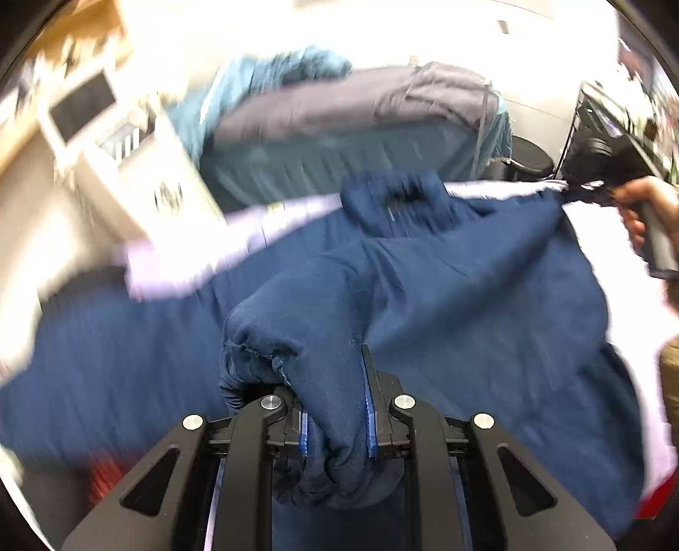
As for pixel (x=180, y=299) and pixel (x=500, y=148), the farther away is pixel (x=500, y=148).
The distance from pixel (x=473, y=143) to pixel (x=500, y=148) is 5.2in.
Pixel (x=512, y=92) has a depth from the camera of 29.0in.
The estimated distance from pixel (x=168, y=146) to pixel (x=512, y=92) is 57.5in.
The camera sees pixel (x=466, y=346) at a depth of 7.4in.
